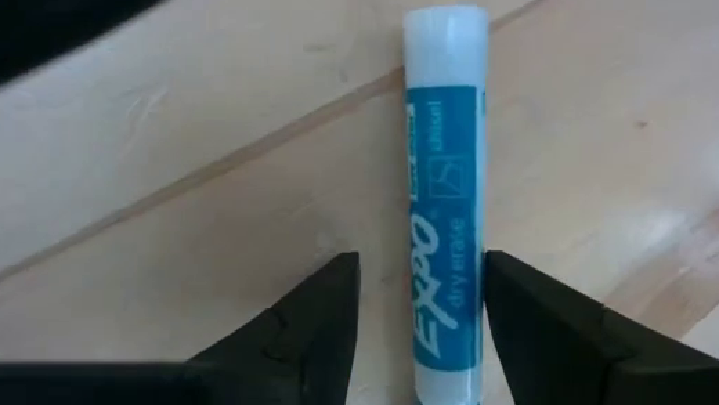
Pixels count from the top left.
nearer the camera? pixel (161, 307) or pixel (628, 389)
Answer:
Pixel (628, 389)
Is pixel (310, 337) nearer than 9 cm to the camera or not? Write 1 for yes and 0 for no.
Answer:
1
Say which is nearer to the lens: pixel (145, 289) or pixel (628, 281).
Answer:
Pixel (145, 289)
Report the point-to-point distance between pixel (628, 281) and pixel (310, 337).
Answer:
About 8.9 cm
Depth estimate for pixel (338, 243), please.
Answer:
About 8.6 cm
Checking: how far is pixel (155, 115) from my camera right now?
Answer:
About 7.3 cm
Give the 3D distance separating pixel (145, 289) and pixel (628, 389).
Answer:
About 7.4 cm
